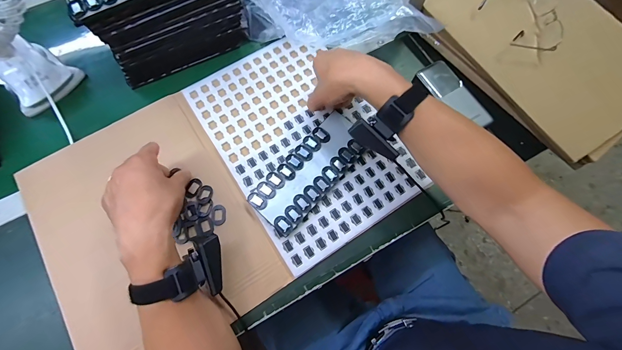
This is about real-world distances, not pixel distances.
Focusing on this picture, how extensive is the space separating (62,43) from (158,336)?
56.3 cm

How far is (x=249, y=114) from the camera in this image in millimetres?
464

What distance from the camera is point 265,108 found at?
1.538 feet

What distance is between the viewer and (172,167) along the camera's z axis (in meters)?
0.430

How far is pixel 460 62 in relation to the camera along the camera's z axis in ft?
1.607

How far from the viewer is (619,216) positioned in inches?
48.08

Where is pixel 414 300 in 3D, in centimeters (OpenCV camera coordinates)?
(18.1, 21.9, 50.2)

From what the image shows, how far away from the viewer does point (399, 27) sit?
45.6 centimetres

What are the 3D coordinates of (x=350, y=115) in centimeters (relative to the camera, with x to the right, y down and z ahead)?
(6.4, -9.7, 46.6)

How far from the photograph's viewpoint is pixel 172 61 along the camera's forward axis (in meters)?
0.473

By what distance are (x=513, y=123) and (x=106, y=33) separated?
2.067 feet

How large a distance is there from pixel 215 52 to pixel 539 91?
0.682 metres

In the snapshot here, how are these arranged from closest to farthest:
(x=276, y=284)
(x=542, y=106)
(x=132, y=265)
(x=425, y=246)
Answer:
(x=132, y=265), (x=276, y=284), (x=425, y=246), (x=542, y=106)

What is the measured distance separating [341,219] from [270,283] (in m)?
0.133

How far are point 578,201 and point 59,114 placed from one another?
1766mm

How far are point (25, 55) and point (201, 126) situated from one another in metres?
0.293

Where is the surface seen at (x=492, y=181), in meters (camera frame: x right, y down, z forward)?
(0.197, 0.007, 0.314)

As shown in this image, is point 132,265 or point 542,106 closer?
point 132,265

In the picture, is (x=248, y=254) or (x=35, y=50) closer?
(x=248, y=254)

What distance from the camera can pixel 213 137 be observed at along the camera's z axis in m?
0.451

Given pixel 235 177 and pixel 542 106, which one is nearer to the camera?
pixel 235 177

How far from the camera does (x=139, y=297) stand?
29.6cm

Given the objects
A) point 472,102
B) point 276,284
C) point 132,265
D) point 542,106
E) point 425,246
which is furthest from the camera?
point 542,106
